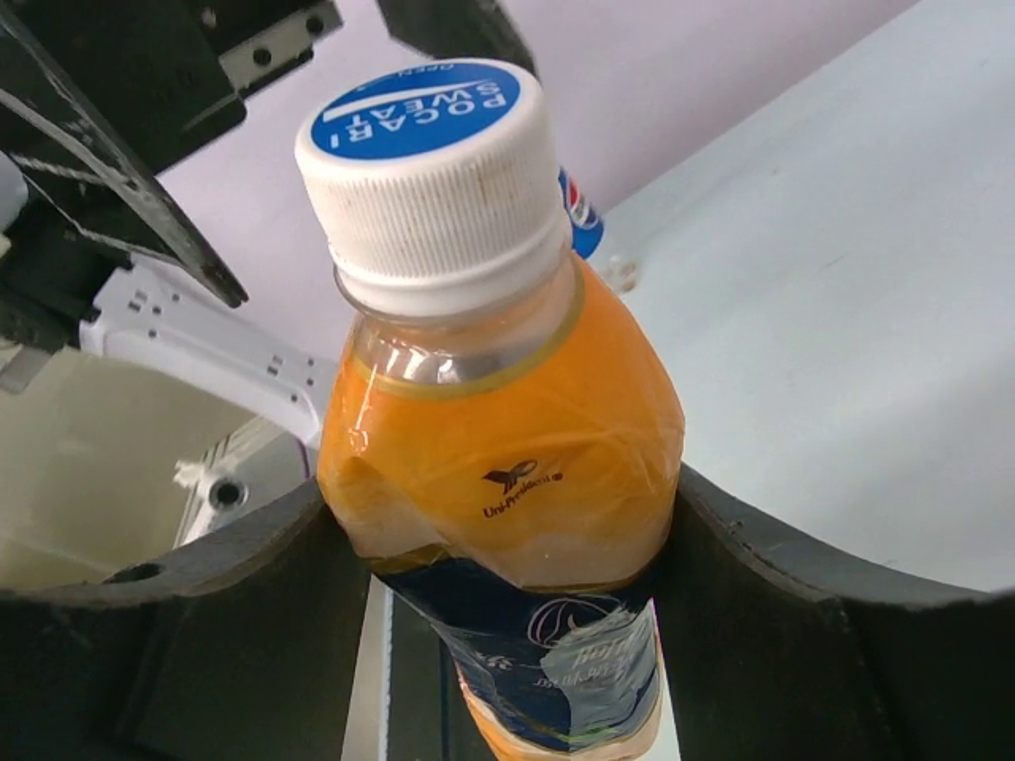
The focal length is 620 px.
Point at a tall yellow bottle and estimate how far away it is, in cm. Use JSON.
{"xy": [501, 447], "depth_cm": 8.3}
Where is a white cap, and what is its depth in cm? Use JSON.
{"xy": [428, 167], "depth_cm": 6.4}
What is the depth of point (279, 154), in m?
0.69
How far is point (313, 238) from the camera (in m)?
0.77
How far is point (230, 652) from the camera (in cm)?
7.0
